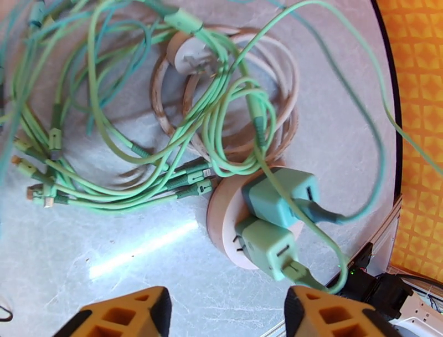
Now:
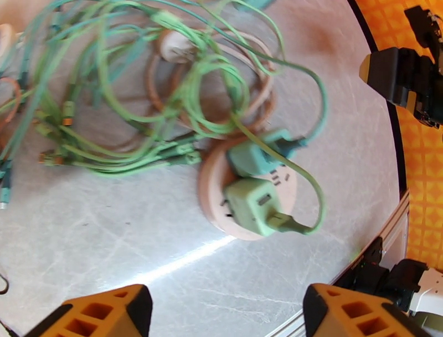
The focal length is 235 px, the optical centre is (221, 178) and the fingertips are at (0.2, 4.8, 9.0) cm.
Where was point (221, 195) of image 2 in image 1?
[233, 231]
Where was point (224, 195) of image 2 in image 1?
[237, 232]
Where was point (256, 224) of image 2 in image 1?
[272, 272]
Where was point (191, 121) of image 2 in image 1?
[208, 156]
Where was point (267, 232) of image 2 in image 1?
[280, 278]
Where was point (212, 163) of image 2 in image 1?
[228, 200]
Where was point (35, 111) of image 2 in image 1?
[14, 140]
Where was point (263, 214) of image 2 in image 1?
[280, 264]
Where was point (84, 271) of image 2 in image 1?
[89, 301]
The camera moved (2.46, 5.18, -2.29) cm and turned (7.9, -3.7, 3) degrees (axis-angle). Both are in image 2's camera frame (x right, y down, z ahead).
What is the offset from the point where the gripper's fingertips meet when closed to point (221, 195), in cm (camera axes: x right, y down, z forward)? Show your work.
Same point in image 1: (233, 231)
Lens distortion: small
Corrected for the turn = (233, 231) rotated by (-7.9, 3.7, -3) degrees = (253, 266)
Disparity in y = 266 - 195 = 71 px
Pixels from centre = 266 - 178 = 88 px
Depth = (focal length * move down - pixels from centre * move ahead) / disparity = (235 * 5.18 - 88 * (-2.29)) / 71 = (1217.3 - (-201.52)) / 71 = 1418.82 / 71 = 20.0 cm
Right of the camera = (x - centre x) * depth / focal length = (221 - 221) * 20.0 / 235 = 0.0 cm
Down from the camera = (y - centre y) * depth / focal length = (195 - 178) * 20.0 / 235 = 1.4 cm
Offset = (right, down, depth) - fingertips = (0.0, 1.4, 20.0) - (0.2, 4.8, 9.0) = (-0.2, -3.4, 11.0) cm
Is that point where the fingertips would close? no
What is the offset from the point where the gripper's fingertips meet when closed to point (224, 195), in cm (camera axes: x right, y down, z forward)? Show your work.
Same point in image 1: (237, 232)
Lens distortion: small
Corrected for the turn = (237, 232) rotated by (-7.9, 3.7, -3) degrees = (257, 267)
Disparity in y = 267 - 195 = 72 px
Pixels from centre = 267 - 178 = 89 px
Depth = (focal length * move down - pixels from centre * move ahead) / disparity = (235 * 5.18 - 89 * (-2.29)) / 72 = (1217.3 - (-203.81)) / 72 = 1421.11 / 72 = 19.7 cm
Right of the camera = (x - centre x) * depth / focal length = (224 - 221) * 19.7 / 235 = 0.3 cm
Down from the camera = (y - centre y) * depth / focal length = (195 - 178) * 19.7 / 235 = 1.4 cm
Offset = (right, down, depth) - fingertips = (0.3, 1.4, 19.7) - (0.2, 4.8, 9.0) = (0.1, -3.4, 10.7) cm
Is that point where the fingertips would close? no
